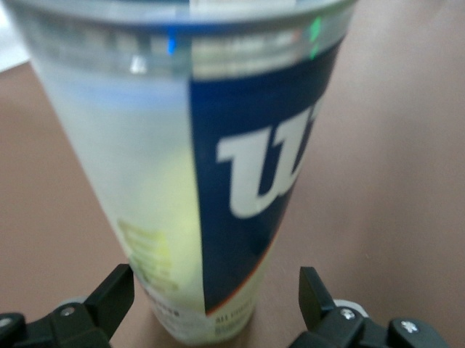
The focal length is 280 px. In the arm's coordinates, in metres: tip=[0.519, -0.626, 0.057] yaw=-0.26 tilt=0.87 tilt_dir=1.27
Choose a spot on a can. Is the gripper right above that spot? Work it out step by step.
Can: pixel (211, 182)
Spot straight below the gripper: (217, 283)
Error right in the image ≈ 0.000 m
Error up in the image ≈ -0.011 m (measured parallel to the ground, though from here the point appears above the landing spot)
Image right, in the arm's axes = (cos(yaw), sin(yaw)) = (cos(-0.26), sin(-0.26)) = (0.966, -0.257)
Image up, in the arm's axes = (-sin(yaw), cos(yaw)) = (0.257, 0.966)
Move = error right × image right + error up × image up = 0.000 × (0.966, -0.257) + (-0.011) × (0.257, 0.966) = (-0.003, -0.011) m
New position = tip + move = (0.519, -0.626) + (-0.003, -0.011) = (0.516, -0.637) m
Distance to move = √((-0.003)² + (-0.011)²) = 0.011 m
Lined up (within 0.02 m)? 0.011 < 0.02, so yes
